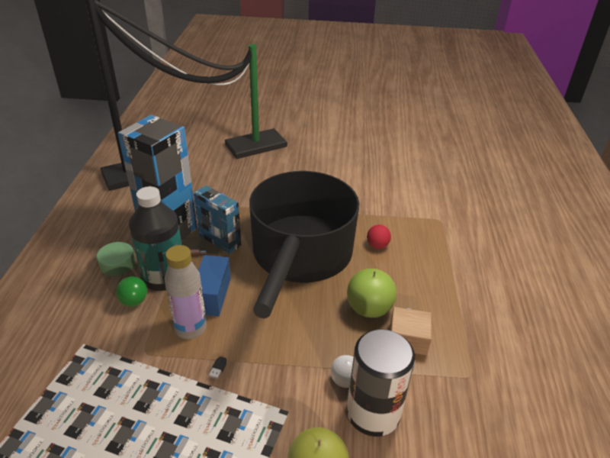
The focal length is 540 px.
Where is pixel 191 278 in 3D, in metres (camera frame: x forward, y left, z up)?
(0.688, 0.144, -0.062)

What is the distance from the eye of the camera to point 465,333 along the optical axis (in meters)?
0.77

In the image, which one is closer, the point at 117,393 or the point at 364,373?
the point at 364,373

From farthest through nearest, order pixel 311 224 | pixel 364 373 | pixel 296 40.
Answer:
pixel 296 40, pixel 311 224, pixel 364 373

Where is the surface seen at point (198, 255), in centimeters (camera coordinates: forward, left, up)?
(87.4, 17.1, -4.2)

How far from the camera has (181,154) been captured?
0.83 metres

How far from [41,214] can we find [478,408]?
2082 millimetres

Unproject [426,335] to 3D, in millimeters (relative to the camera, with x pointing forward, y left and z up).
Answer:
(718, -160, -140)

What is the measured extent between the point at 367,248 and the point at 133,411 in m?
0.44

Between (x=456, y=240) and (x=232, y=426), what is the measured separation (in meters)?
0.49

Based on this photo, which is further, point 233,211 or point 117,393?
point 233,211

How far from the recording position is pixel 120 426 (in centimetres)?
64.6

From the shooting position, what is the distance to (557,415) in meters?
0.67

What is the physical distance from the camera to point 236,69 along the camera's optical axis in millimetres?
1021

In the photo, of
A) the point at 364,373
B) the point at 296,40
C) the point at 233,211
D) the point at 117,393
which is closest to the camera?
the point at 364,373

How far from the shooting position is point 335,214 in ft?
3.05

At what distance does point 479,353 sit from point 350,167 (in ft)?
1.58

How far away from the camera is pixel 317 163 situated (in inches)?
43.34

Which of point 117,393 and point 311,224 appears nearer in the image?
point 117,393

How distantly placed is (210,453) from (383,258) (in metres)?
0.41

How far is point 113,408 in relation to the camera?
664mm

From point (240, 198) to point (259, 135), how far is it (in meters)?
0.21

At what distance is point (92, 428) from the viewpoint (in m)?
0.64
